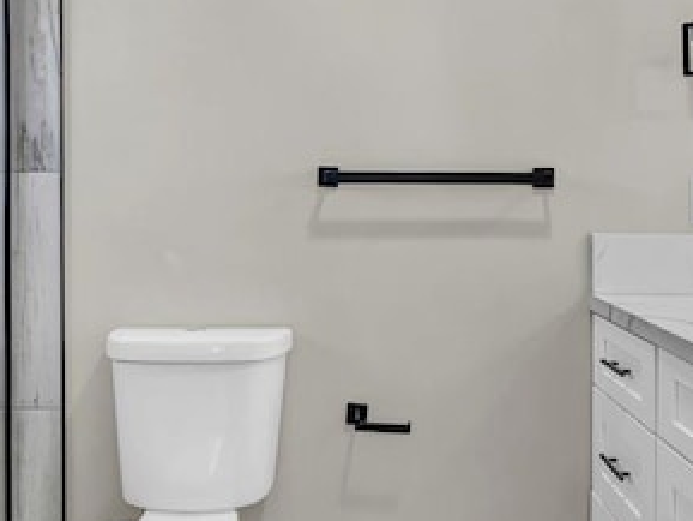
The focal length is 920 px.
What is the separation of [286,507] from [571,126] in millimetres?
1152

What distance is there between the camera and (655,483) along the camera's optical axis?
1794 millimetres

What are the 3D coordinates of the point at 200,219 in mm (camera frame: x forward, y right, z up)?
(2224, -353, 101)

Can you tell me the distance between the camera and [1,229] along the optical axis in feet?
7.08

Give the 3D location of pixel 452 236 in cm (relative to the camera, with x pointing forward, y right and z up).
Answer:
(223, 25, 6)

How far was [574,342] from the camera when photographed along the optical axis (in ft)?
7.45

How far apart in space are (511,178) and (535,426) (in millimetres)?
605

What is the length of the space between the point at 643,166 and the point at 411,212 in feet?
1.88

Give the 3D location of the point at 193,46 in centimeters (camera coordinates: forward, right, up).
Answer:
(219, -37, 52)

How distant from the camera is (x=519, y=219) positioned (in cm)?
223

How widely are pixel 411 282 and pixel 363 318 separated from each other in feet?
0.48

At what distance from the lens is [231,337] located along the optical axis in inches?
82.7

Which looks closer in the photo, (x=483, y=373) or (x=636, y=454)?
(x=636, y=454)

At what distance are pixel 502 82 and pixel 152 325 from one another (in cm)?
103

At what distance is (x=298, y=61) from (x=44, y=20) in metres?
0.62

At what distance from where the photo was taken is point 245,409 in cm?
208

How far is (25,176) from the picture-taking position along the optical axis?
220 centimetres

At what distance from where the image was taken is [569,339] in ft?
7.45

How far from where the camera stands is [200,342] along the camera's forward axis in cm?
207
